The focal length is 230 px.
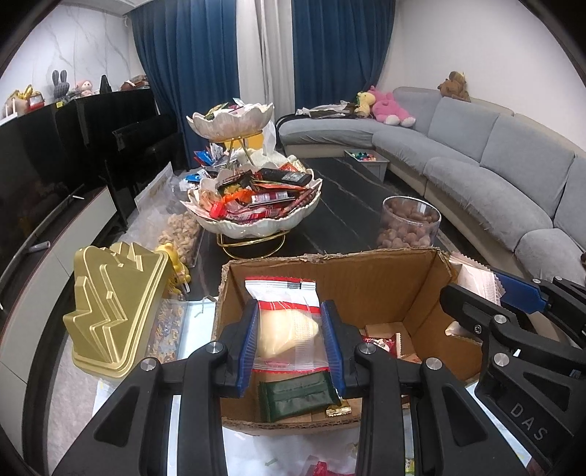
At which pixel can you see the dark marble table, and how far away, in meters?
(348, 205), 0.593 meters

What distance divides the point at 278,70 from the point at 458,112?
180.7cm

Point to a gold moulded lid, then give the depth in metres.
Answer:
(113,311), 0.191 metres

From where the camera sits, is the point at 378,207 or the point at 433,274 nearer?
the point at 433,274

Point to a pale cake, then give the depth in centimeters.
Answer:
(284, 326), 10.8 centimeters

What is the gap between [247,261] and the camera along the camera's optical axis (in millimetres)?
211

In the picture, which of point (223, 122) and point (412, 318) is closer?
point (412, 318)

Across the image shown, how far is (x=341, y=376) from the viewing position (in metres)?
0.070

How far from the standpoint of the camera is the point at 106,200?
3.610ft

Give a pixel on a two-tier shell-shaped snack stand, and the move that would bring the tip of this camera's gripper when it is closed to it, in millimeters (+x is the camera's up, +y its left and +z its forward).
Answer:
[256,223], offset (74, 53, 218)

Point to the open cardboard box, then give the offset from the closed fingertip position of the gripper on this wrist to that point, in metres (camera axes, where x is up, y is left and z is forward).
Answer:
(366, 271), offset (0.011, -0.079, 0.094)

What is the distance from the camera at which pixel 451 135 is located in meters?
1.287

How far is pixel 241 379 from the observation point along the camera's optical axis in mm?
68

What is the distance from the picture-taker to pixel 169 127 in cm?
182.2

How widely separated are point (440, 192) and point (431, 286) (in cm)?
105.4

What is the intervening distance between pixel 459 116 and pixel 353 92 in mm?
1290

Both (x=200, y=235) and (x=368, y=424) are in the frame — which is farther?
(x=200, y=235)

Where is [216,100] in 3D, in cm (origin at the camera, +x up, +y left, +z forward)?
(153.7, 76.3, 187.5)

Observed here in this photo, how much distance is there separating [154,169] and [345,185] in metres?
1.611

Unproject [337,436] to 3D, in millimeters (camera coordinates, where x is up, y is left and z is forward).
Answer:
(-218, -55, 191)

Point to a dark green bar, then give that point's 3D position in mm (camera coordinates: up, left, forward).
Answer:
(298, 397), at (-171, -9, 218)

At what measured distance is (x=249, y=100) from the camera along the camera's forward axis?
194.0 centimetres

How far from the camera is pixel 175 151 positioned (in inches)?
74.27
